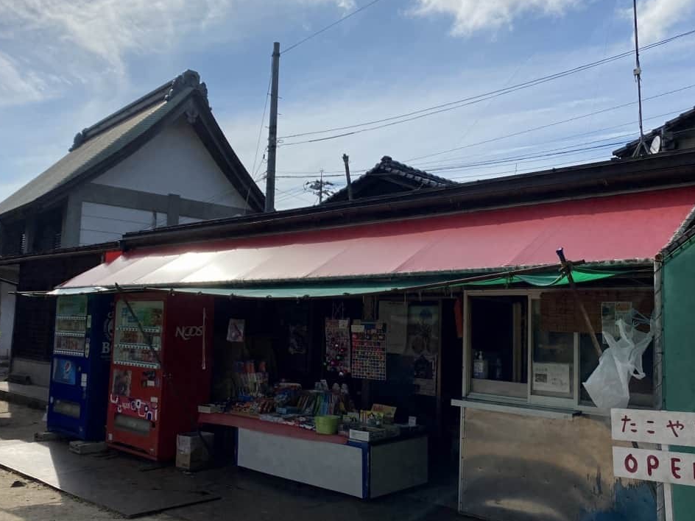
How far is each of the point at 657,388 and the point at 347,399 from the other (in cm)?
494

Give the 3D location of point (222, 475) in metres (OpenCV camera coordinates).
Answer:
(-1.61, 2.76, 7.84)

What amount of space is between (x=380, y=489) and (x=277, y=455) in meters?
1.42

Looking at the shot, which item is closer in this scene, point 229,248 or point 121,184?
point 229,248

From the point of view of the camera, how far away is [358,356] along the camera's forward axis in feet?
26.9

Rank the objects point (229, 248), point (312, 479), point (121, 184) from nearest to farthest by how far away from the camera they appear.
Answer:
point (312, 479) → point (229, 248) → point (121, 184)

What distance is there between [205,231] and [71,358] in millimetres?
3028

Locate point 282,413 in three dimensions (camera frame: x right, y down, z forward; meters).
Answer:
(-0.83, 1.95, 7.77)

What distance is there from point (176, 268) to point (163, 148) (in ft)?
38.9

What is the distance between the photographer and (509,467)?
602 cm

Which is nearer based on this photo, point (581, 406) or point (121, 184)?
point (581, 406)

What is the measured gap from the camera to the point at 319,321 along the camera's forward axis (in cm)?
904

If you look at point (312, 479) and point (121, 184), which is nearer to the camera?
point (312, 479)

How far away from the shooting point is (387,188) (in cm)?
1379

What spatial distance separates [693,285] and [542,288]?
243 cm

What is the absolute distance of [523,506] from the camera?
19.4ft

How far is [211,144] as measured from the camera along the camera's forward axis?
19920mm

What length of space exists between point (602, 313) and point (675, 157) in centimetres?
142

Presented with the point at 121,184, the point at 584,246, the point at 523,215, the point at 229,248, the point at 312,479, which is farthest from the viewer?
the point at 121,184

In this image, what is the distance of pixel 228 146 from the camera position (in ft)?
65.5

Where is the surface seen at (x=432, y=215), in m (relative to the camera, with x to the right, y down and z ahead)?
(0.93, -0.50, 6.81)

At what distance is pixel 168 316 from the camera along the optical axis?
27.2 ft

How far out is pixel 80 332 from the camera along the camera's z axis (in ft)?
31.5
